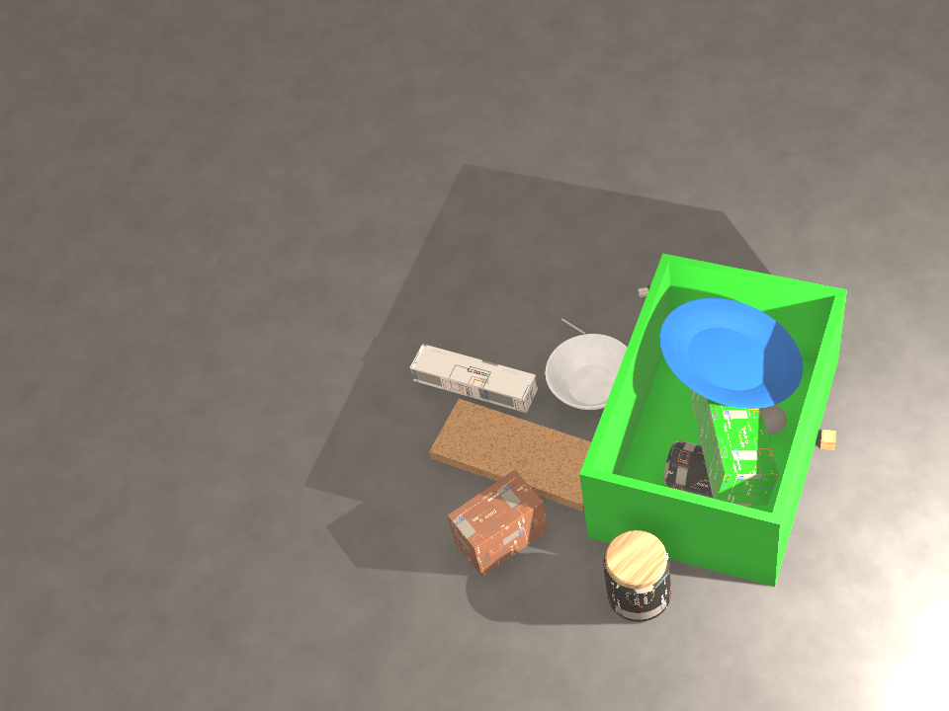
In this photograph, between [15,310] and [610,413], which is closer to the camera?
[610,413]

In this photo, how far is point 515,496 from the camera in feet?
6.406

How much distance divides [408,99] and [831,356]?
0.950 m

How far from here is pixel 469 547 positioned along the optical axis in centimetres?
194.1

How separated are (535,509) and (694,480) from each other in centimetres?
22.1

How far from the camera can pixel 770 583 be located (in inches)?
75.15

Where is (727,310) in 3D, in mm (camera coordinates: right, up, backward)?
(354, 63, -2024)

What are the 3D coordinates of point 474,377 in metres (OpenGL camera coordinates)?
(0.001, -0.033, -2.130)

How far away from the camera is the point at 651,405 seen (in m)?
2.102

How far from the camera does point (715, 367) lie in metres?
1.959

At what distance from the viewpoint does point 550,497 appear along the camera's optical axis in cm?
202.7

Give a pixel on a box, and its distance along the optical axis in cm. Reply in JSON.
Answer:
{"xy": [474, 377], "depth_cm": 213.0}

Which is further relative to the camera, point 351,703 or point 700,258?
point 700,258

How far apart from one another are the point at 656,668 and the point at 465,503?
334mm

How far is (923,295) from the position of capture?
2156mm

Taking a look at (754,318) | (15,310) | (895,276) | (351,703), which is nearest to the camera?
(351,703)

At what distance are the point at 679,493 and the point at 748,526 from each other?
0.312ft

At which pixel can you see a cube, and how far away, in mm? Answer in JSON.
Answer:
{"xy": [827, 439], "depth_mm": 2010}

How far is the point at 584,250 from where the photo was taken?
229.4 cm
